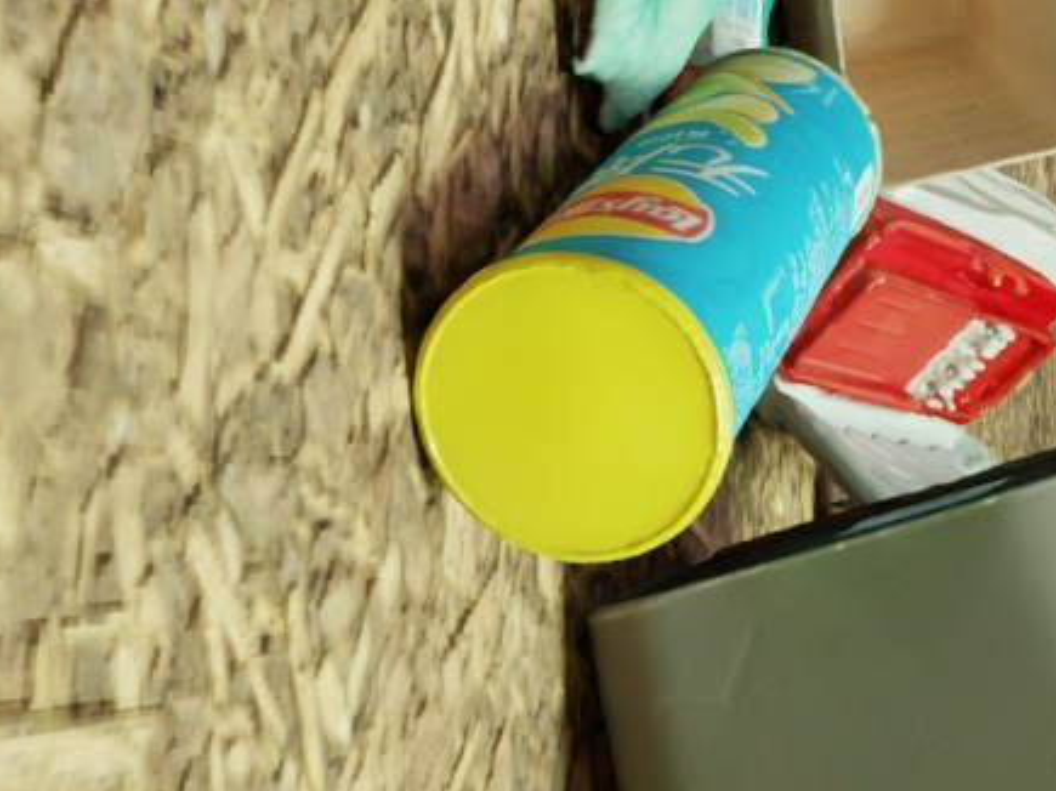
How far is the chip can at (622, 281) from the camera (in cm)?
57.6
